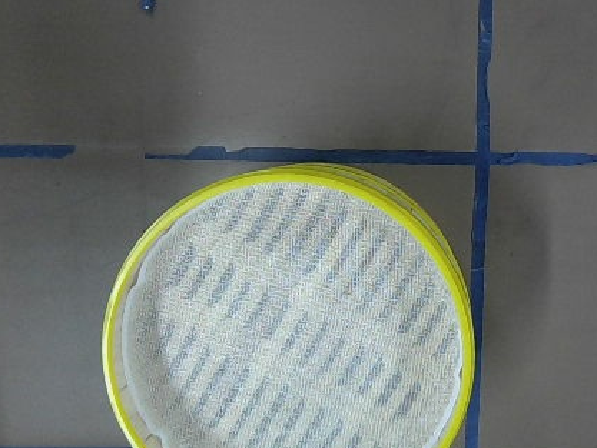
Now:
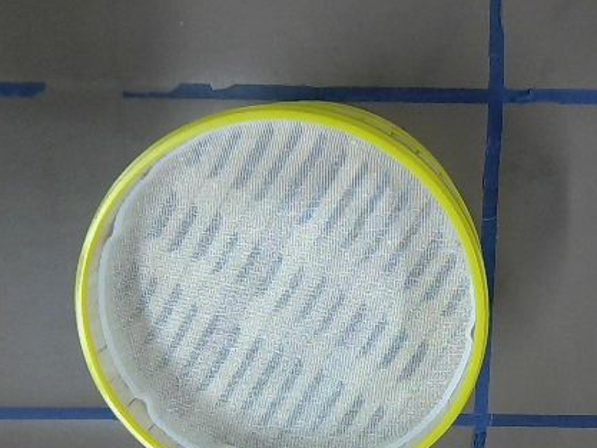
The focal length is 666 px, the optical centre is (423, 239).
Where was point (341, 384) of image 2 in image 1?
[340, 422]
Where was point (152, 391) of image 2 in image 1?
[167, 428]
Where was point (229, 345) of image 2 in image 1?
[238, 385]
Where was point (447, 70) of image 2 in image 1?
[438, 136]
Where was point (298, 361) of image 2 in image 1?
[301, 400]
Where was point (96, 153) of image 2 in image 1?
[119, 209]
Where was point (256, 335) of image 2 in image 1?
[263, 376]
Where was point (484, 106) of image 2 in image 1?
[472, 167]
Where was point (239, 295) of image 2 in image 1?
[249, 339]
